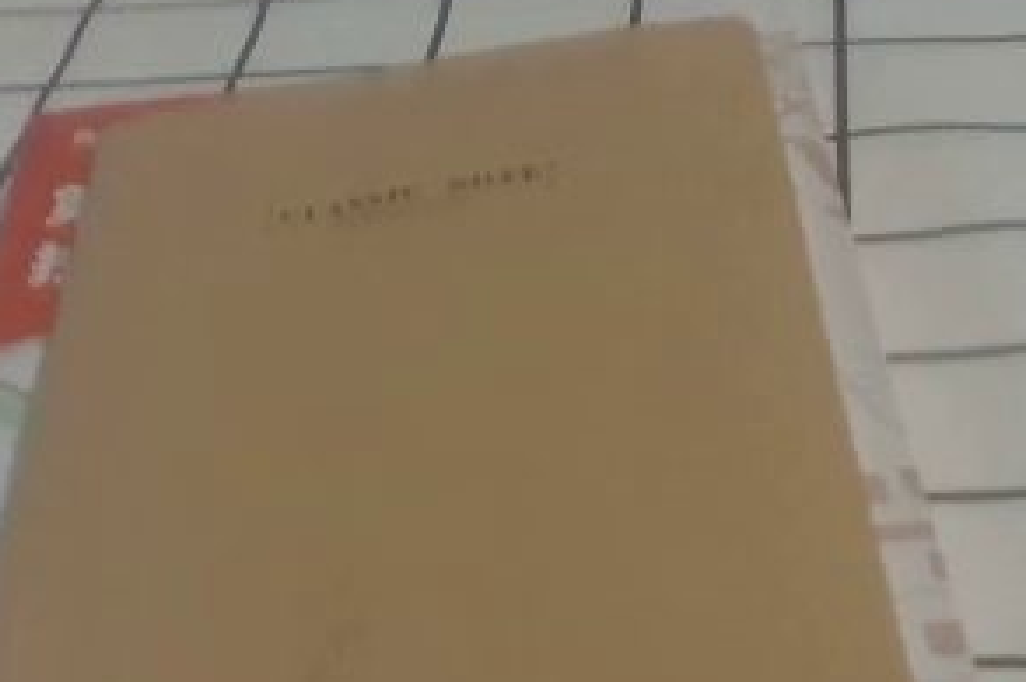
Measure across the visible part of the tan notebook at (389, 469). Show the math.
Real size ≈ 14.2 cm
Edges: (9, 511), (845, 420)
Size in pixels = √((845 - 9)² + (511 - 420)²) = 841 px
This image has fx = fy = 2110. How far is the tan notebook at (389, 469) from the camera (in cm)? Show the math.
Distance from the camera = focal length · real size / size in pixels = 2110 · 14.2 / 841 = 35.6 cm
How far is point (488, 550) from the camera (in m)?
0.333
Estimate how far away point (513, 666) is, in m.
0.312
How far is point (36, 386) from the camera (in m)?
0.398
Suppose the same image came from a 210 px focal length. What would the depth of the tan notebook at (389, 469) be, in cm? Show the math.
Distance from the camera = focal length · real size / size in pixels = 210 · 14.2 / 841 = 3.5 cm
